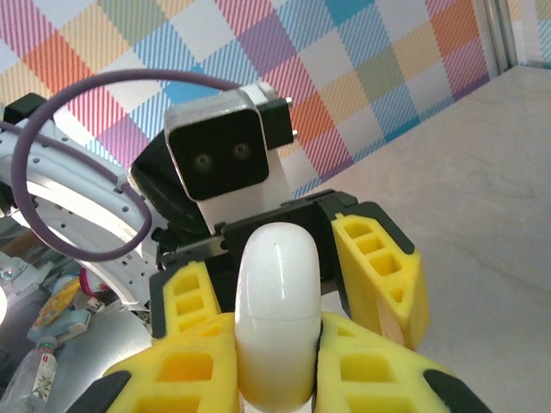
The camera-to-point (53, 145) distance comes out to 32.4 cm.
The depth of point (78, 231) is 42.7 cm.
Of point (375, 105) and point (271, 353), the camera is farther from point (375, 105).
